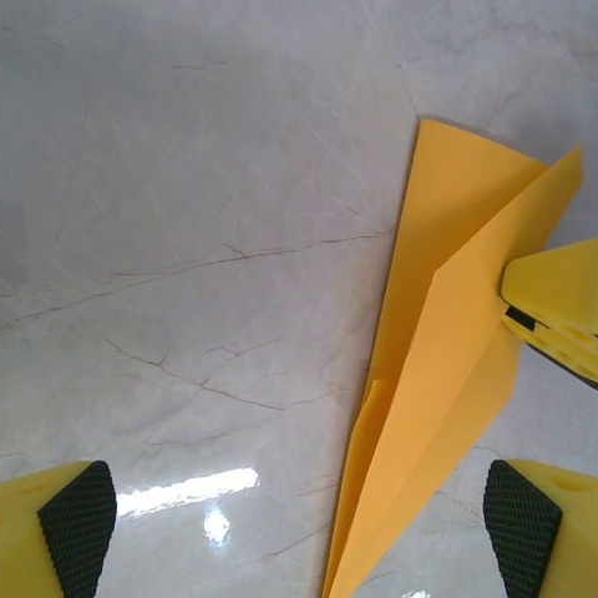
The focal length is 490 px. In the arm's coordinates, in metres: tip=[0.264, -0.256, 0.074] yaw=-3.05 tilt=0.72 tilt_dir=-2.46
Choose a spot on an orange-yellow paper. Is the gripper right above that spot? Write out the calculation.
Orange-yellow paper: pixel (485, 204)
Where the gripper would land: (178, 413)
Offset right in the image ≈ 0.128 m
Offset up in the image ≈ 0.065 m
Image right, in the arm's axes = (cos(yaw), sin(yaw)) = (cos(-3.05), sin(-3.05)) = (-0.996, -0.091)
Image up, in the arm's axes = (-sin(yaw), cos(yaw)) = (0.091, -0.996)
Move = offset right × image right + offset up × image up = 0.128 × (-0.996, -0.091) + 0.065 × (0.091, -0.996) = (-0.122, -0.076) m
New position = tip + move = (0.264, -0.256) + (-0.122, -0.076) = (0.142, -0.332) m
Distance to move = √((-0.122)² + (-0.076)²) = 0.144 m
Lined up (within 0.02 m)? 0.144 ≥ 0.02, so no
